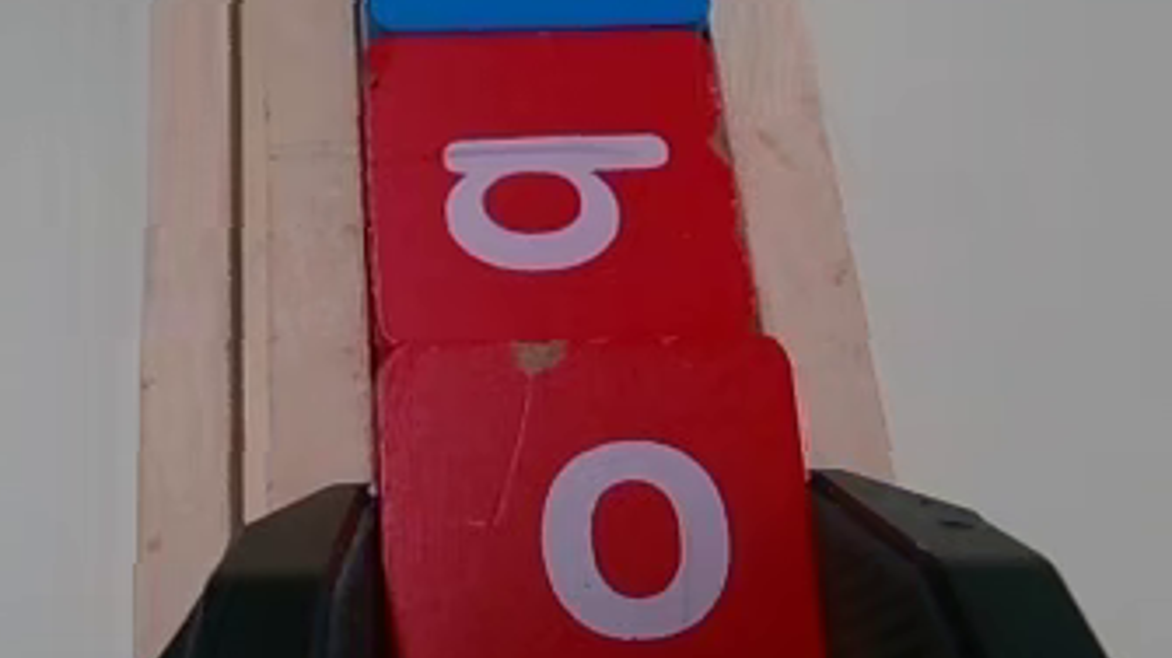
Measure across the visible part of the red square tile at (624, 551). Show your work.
Real size ≈ 2.8 cm
Edge pixels: (387, 568), (809, 538)
Apparent size = √((809 - 387)² + (568 - 538)²) = 423 px
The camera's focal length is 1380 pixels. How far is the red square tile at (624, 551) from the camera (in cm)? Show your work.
Depth = focal length × real size / apparent size = 1380 × 2.8 / 423 = 9.1 cm
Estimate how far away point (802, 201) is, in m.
0.123
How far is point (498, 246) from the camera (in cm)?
11.0
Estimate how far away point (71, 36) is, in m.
0.133
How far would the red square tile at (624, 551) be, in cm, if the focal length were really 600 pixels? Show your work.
Depth = focal length × real size / apparent size = 600 × 2.8 / 423 = 4.0 cm
